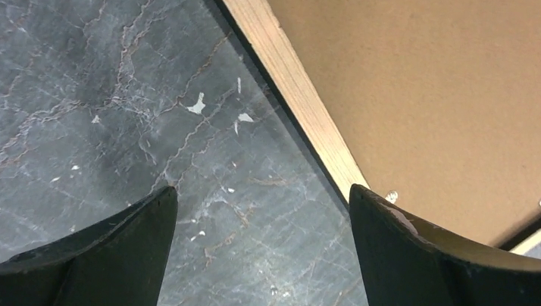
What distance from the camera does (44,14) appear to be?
0.126 metres

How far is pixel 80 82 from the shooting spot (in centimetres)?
14.0

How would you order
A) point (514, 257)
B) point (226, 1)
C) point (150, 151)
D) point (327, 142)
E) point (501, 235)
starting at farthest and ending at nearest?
point (501, 235) > point (327, 142) > point (150, 151) > point (226, 1) > point (514, 257)

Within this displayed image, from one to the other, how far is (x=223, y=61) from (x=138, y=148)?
0.059 meters

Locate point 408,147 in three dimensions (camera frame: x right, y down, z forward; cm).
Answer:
(8.4, -0.3, 20.1)

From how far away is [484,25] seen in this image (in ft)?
0.599

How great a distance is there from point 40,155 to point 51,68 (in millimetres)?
41

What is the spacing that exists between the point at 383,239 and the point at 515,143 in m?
0.184

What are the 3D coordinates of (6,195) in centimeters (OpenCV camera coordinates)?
(-12.2, 2.0, 14.8)

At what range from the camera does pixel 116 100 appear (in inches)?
5.79

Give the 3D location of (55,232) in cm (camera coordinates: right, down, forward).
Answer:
(-10.9, 4.0, 16.3)

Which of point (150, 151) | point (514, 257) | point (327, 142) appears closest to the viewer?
point (514, 257)

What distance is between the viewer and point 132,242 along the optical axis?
0.099 metres

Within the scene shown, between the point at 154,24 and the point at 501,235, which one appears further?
the point at 501,235

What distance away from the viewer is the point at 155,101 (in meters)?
0.153

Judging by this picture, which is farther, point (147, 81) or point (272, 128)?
point (272, 128)

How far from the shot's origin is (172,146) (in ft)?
0.536

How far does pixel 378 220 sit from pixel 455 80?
0.127 m

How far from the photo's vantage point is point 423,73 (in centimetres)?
18.3

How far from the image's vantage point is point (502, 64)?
0.197 m

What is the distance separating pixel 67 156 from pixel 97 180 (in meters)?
0.018

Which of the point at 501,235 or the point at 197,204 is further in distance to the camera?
the point at 501,235

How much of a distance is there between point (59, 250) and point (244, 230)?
4.96 inches
